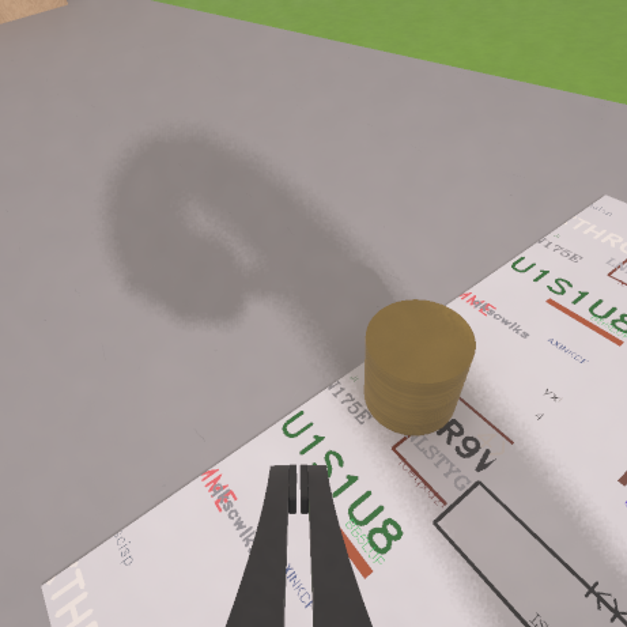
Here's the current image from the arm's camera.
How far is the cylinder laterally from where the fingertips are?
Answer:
5 cm right
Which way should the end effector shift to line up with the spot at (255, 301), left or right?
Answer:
left
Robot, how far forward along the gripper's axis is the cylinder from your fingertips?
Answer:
6 cm
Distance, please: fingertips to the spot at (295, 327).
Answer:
15 cm
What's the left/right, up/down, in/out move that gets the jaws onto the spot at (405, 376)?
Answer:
4 cm right / 1 cm up / 6 cm forward
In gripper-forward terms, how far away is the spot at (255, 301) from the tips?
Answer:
17 cm
